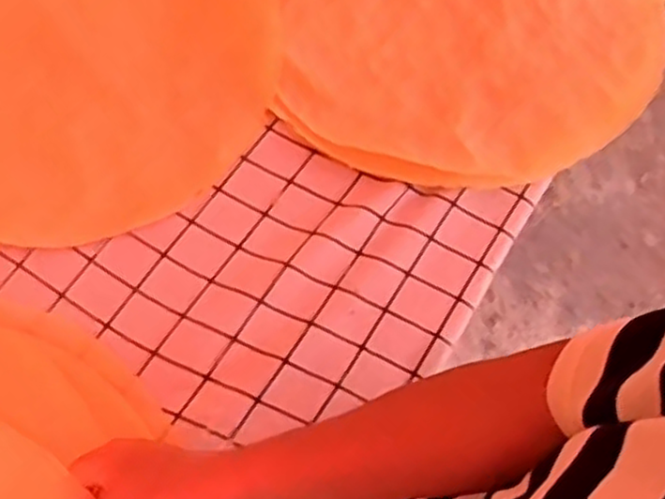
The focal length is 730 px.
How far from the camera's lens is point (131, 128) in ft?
1.914

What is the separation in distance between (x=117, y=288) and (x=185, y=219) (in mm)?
74

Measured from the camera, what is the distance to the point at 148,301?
53.2cm

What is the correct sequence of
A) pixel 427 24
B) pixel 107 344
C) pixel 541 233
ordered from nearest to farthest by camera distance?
pixel 107 344, pixel 427 24, pixel 541 233

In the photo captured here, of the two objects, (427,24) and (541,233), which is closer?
(427,24)

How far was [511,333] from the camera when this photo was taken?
138.3 cm

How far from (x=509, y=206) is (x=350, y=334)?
0.166m

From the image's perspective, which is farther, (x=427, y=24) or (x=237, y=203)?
(x=427, y=24)

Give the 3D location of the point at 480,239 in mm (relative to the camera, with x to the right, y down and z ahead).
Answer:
(114, -7, 581)

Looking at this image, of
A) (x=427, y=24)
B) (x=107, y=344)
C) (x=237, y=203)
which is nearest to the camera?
(x=107, y=344)

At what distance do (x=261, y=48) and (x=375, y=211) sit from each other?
0.165 metres

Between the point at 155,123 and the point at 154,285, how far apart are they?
137 millimetres

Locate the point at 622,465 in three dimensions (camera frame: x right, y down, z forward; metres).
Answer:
(0.102, 0.077, 0.264)

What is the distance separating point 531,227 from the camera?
1.440 meters

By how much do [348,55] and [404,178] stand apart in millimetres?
117

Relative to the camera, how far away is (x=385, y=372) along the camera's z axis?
529 mm

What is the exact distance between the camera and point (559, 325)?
1401 millimetres

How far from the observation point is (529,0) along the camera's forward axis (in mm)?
647

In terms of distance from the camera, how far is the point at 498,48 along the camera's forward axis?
2.066ft

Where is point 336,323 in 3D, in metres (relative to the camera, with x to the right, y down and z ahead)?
(0.002, 0.055, 0.536)

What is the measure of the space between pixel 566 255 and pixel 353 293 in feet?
3.247

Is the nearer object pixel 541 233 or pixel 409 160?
pixel 409 160

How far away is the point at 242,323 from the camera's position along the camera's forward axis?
531 mm
